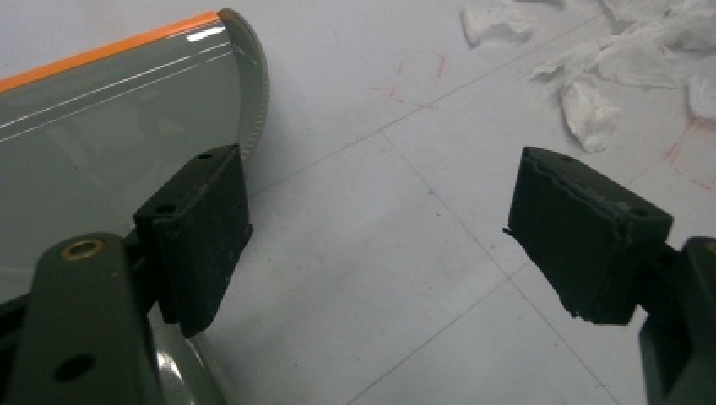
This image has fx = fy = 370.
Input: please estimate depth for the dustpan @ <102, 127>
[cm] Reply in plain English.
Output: From where the picture was taken, the dustpan @ <102, 127> is about 18.0 cm away.
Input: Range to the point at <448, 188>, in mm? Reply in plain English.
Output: The point at <448, 188> sits 173 mm from the camera.
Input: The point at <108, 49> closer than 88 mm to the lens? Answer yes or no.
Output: No.
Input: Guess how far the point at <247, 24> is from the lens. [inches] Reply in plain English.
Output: The point at <247, 24> sits 7.3 in from the camera.
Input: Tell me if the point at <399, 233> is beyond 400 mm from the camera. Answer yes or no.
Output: No.
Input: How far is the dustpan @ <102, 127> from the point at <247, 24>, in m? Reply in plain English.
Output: The dustpan @ <102, 127> and the point at <247, 24> sit about 0.088 m from each other.
